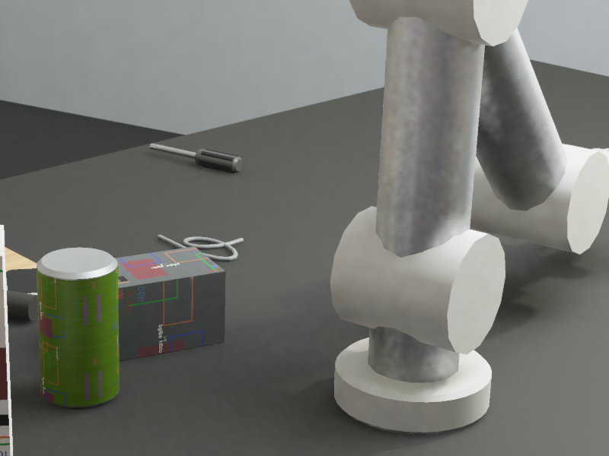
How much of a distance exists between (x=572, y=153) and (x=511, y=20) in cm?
28.7

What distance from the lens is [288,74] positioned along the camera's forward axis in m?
3.992

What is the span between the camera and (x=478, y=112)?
3.781 feet

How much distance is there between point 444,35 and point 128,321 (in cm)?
39.5

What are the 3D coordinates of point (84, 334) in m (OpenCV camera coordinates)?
(-0.178, 0.087, 1.187)

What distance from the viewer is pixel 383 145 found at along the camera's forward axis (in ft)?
3.816

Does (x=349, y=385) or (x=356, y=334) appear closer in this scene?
(x=349, y=385)

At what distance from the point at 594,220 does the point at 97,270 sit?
0.512 m

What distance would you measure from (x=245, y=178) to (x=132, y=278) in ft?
1.759

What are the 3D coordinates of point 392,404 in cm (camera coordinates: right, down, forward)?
(7.1, 14.3, 118.0)

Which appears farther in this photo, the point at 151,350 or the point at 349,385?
the point at 151,350

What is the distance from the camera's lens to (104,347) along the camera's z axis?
1.201m

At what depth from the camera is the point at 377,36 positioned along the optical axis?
12.558ft

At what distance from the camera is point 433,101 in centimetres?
112.3

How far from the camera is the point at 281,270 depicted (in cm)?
152.7

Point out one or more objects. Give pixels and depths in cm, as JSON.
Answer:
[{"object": "can", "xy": [78, 327], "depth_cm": 118.4}, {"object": "box", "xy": [169, 302], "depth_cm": 130.8}]

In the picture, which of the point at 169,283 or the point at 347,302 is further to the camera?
the point at 169,283

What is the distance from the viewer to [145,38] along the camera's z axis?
418.9 centimetres
